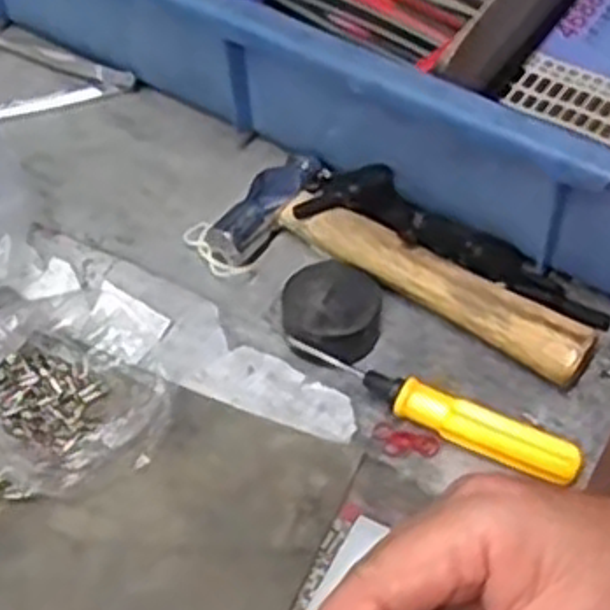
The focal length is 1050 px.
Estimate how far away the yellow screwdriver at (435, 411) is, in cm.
39.1
